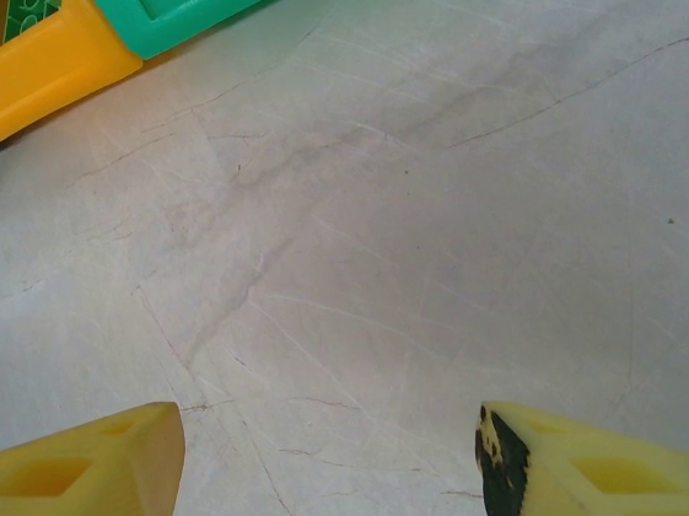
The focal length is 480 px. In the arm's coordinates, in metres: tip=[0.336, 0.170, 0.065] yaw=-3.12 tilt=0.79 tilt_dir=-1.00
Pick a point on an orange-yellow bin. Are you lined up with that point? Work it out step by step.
Orange-yellow bin: pixel (71, 53)
Where the gripper would land if it went straight down: (415, 397)
Gap right in the picture ≈ -0.109 m
Gap up in the picture ≈ 0.119 m
Picture right, in the arm's axes = (cos(yaw), sin(yaw)) = (cos(-3.12), sin(-3.12)) = (-1.000, -0.022)
Picture up, in the arm's axes = (-sin(yaw), cos(yaw)) = (0.022, -1.000)
Move = gap right · picture right + gap up · picture up = -0.109 · (-1.000, -0.022) + 0.119 · (0.022, -1.000) = (0.112, -0.117) m
Target = tip + move = (0.336, 0.170) + (0.112, -0.117) = (0.448, 0.053) m
Distance to move = √(0.112² + (-0.117)²) = 0.162 m
Lined up (within 0.02 m)? 0.162 ≥ 0.02, so no
